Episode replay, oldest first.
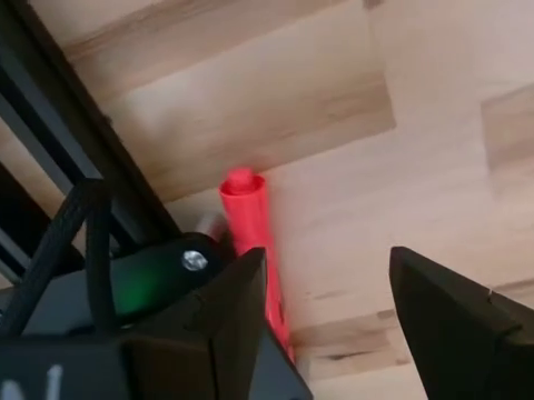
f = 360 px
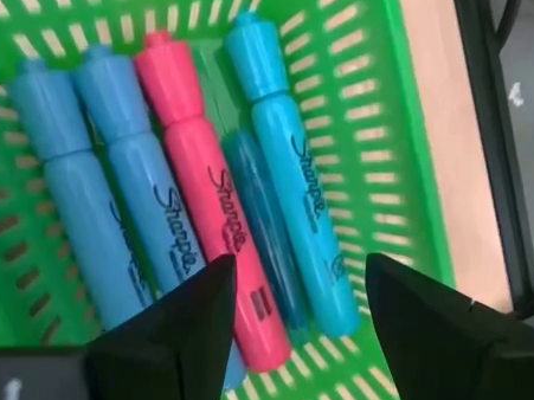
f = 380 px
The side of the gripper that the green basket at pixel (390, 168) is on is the right.
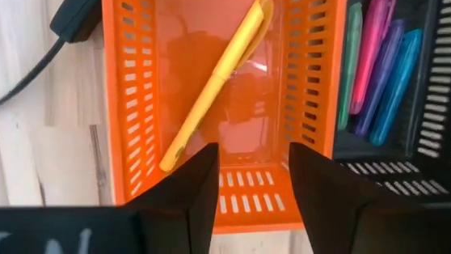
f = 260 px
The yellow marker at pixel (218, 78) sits 73 mm from the gripper's fingertips.
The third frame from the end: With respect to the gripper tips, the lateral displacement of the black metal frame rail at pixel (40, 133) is 98 mm to the left.
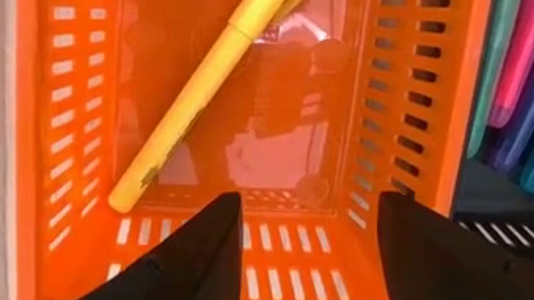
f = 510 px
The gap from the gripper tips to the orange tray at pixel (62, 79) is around 75 mm.
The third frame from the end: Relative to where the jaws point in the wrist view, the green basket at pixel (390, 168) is 27 mm up.
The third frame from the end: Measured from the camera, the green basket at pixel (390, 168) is 115 mm away.
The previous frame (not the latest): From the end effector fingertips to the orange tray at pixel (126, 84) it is 74 mm.
